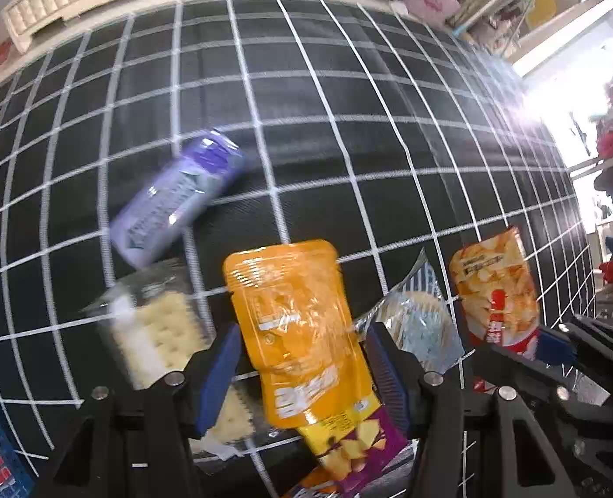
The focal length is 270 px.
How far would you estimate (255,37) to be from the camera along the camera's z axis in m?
0.167

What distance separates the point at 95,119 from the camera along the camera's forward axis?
0.125 m

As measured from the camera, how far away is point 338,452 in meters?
0.109

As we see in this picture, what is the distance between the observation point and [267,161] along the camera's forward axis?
0.149 meters

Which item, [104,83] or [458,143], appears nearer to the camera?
[104,83]

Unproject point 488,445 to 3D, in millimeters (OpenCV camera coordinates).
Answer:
(50, 53, 45)

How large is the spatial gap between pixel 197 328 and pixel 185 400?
0.189 feet

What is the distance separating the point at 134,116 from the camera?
0.434 feet

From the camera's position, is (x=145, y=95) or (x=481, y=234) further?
(x=481, y=234)

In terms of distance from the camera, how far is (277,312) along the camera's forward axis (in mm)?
121

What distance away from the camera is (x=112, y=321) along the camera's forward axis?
0.111m

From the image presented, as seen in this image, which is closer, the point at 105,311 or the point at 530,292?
the point at 530,292

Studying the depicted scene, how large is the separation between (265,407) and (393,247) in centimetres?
11.7

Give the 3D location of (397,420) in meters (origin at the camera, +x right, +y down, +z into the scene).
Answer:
(0.028, 0.051, 0.065)

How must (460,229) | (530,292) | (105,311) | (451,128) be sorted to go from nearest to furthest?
(530,292), (105,311), (460,229), (451,128)

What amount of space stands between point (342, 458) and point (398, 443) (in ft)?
0.118

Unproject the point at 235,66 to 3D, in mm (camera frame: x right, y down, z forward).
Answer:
(-51, -133, 157)

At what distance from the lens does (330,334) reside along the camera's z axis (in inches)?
5.06

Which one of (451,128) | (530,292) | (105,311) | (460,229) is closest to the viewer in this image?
(530,292)

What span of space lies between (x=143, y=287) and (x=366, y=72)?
22.6cm

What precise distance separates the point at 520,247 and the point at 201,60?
226mm

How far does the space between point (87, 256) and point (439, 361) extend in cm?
22.1

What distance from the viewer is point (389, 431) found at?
0.394 ft
